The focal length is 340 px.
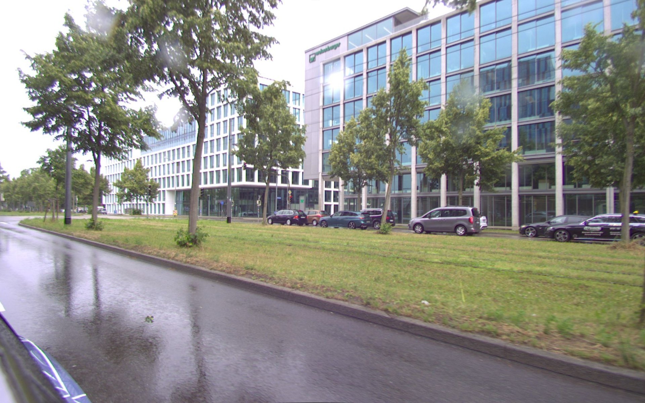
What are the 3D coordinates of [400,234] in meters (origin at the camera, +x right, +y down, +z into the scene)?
(4.40, 1.77, 17.75)

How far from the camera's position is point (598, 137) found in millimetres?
21925

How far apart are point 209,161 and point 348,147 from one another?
4816cm

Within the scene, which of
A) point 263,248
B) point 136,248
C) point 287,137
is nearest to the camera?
point 136,248

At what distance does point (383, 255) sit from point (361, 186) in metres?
24.7

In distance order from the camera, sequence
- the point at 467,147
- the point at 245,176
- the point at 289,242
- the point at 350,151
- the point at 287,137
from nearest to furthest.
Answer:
the point at 289,242 < the point at 287,137 < the point at 467,147 < the point at 350,151 < the point at 245,176

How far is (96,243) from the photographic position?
11709 millimetres

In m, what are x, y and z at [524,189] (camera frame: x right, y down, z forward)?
(22.10, -1.10, 35.72)

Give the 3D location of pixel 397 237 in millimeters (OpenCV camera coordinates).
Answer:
(3904, 1738, 16303)

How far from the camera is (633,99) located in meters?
11.6

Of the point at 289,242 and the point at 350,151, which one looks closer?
the point at 289,242

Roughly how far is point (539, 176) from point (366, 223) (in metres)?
30.9

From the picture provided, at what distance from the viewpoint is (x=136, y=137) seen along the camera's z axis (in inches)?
622

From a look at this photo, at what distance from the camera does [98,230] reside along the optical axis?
54.4ft

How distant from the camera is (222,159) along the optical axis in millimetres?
71887

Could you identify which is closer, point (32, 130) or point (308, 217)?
point (32, 130)

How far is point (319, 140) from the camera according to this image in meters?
52.9

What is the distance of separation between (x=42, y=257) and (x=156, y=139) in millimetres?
8684

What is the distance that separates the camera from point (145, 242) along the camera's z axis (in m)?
11.5

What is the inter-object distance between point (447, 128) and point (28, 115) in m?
19.7

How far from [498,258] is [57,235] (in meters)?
18.2

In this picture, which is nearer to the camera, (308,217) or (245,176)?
(308,217)

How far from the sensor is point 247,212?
7187 centimetres
